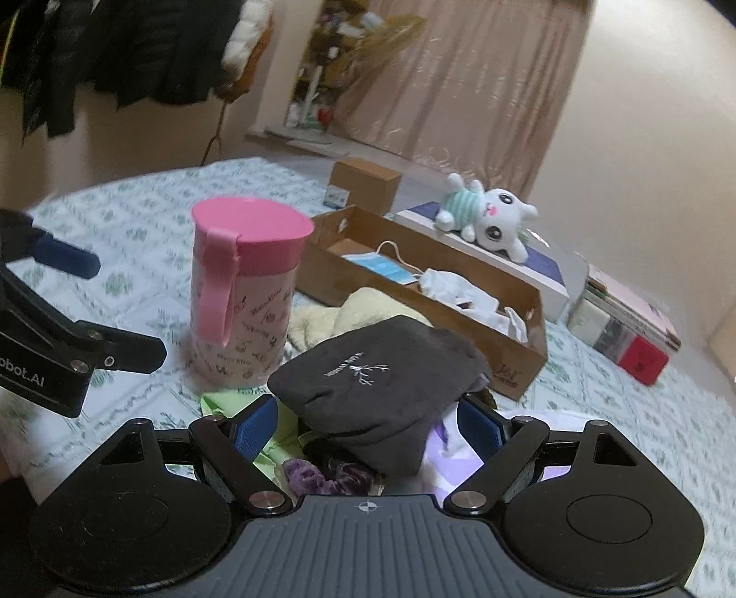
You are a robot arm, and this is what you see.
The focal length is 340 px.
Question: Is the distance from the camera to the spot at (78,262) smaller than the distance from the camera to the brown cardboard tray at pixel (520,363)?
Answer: Yep

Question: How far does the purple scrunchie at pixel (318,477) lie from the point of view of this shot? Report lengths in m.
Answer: 0.157 m

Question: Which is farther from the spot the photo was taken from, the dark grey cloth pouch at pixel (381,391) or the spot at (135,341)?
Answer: The dark grey cloth pouch at pixel (381,391)

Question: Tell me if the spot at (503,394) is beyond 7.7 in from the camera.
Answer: Yep

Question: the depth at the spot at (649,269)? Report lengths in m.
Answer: 1.119 m

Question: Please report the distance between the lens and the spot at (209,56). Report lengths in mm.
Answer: 797 mm

